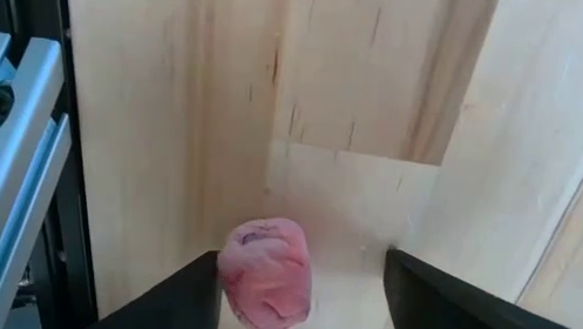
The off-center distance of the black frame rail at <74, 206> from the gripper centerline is 0.067 meters left.
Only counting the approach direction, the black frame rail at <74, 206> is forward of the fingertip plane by 0.006 meters.
